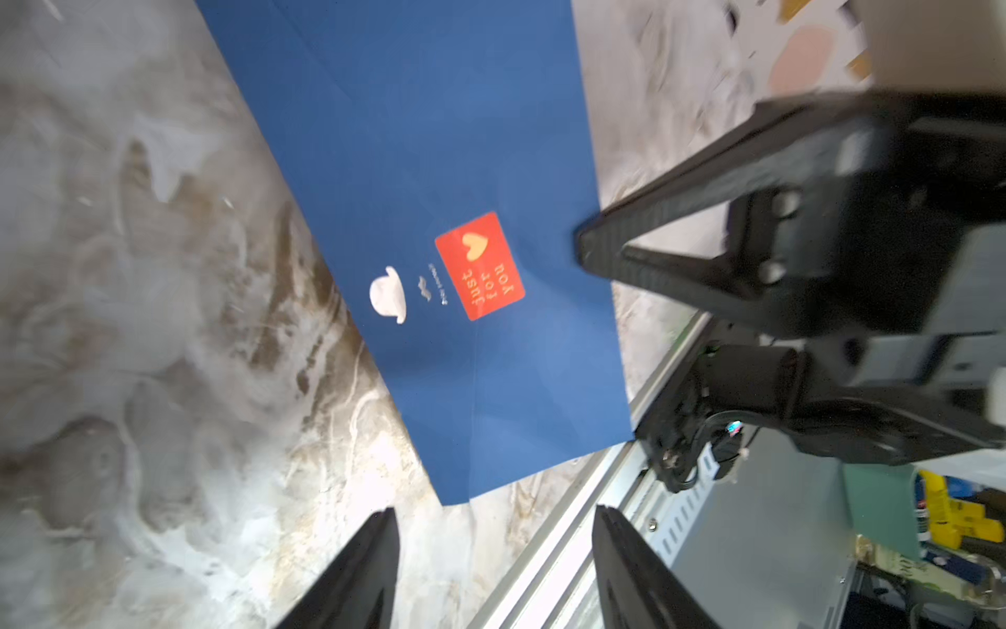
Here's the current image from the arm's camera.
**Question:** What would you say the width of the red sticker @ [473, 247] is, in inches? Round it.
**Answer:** 1 inch

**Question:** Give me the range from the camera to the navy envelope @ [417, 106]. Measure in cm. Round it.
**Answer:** 12 centimeters

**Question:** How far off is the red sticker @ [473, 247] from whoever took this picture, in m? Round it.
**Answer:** 0.14 meters

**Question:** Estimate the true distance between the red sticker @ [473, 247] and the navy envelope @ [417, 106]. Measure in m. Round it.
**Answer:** 0.05 meters

